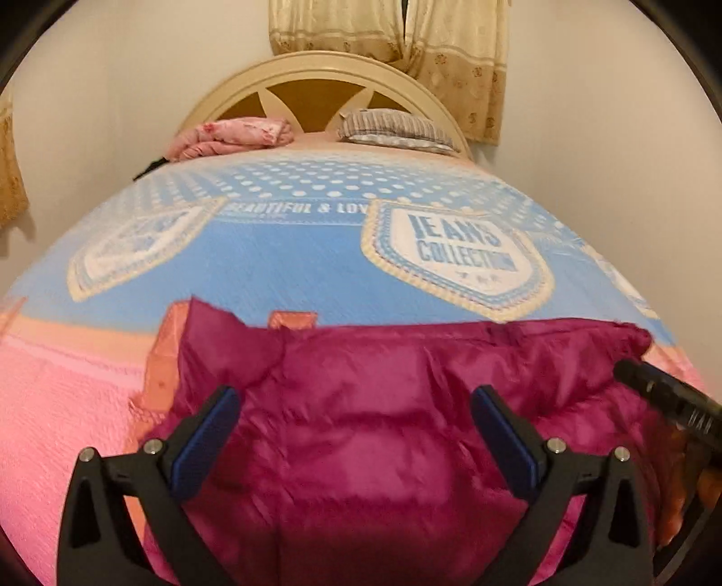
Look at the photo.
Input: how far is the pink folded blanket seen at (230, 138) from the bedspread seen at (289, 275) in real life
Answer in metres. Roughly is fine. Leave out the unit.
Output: 0.99
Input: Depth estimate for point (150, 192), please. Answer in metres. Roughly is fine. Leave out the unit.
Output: 0.59
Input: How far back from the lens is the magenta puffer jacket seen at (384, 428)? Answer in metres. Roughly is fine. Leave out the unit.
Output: 0.15
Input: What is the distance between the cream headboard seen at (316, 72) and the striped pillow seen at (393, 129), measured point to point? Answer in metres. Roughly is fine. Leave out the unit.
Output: 0.59
